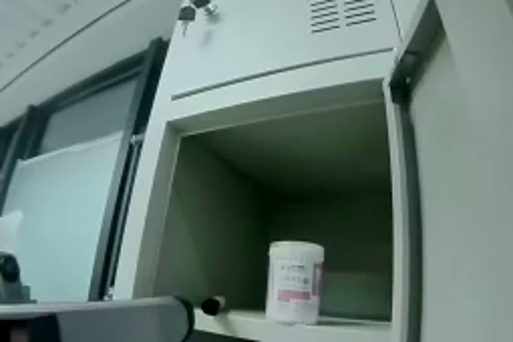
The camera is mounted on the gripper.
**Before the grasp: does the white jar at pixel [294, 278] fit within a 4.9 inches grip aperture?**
yes

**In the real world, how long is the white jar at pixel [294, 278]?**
Around 3.0 inches, longest side.

